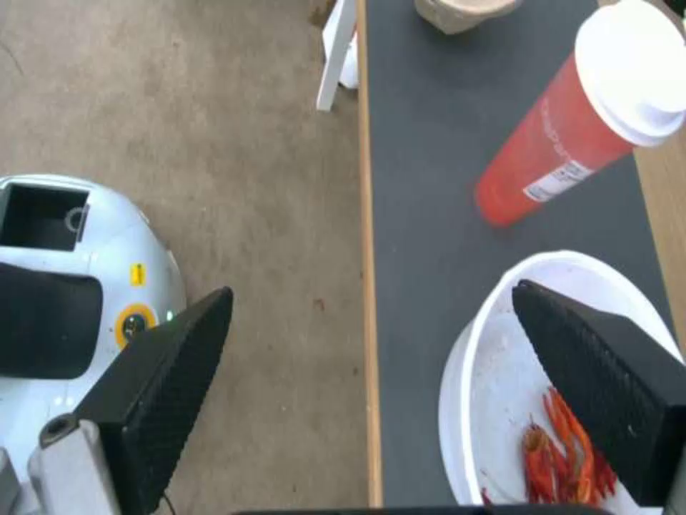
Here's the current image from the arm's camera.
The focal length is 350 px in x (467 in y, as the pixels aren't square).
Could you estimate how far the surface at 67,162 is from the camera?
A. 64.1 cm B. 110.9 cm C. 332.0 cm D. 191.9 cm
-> B.
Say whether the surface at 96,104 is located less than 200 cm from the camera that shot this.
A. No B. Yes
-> B.
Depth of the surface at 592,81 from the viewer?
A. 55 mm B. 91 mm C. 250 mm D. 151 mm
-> C.
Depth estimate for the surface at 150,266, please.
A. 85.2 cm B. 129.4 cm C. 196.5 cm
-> A.
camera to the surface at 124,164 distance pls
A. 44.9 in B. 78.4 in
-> A.
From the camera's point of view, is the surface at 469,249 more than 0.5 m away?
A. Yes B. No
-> B.
